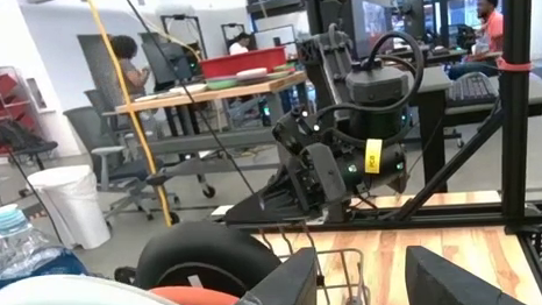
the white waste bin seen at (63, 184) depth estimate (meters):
2.411
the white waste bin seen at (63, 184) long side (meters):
0.598
